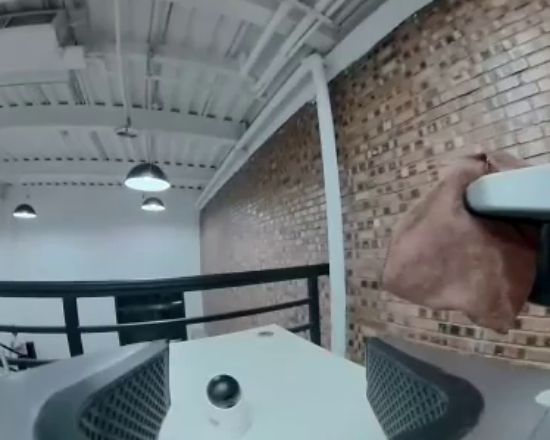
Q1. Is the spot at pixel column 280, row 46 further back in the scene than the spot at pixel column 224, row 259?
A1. no

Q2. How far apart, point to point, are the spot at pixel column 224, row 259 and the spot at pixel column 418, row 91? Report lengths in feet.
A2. 12.1 ft

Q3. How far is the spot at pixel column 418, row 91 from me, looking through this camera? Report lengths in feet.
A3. 3.2 ft

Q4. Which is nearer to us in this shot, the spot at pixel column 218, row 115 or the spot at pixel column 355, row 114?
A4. the spot at pixel column 355, row 114

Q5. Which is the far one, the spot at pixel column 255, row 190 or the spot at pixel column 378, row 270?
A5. the spot at pixel column 255, row 190

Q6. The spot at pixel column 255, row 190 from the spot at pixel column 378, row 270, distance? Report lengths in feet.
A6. 6.3 ft

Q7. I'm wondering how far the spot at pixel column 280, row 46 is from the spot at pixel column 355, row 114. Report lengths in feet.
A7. 3.3 ft

